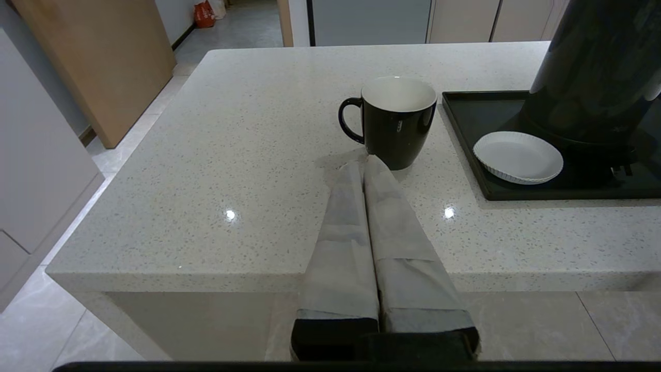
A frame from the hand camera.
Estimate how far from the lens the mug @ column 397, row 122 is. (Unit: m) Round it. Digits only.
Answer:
0.39
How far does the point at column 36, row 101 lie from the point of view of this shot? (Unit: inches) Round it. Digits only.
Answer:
56
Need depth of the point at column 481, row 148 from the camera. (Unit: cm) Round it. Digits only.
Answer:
47
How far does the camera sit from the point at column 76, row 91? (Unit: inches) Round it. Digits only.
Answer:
70
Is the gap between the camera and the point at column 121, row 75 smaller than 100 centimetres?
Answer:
no
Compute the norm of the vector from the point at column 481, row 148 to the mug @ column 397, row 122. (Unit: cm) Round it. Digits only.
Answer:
16
